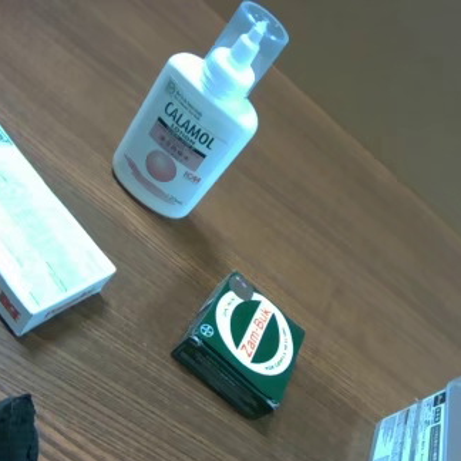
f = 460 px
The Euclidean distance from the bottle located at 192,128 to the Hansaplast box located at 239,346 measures 12 centimetres.
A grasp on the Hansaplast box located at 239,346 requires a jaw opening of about 6 centimetres.
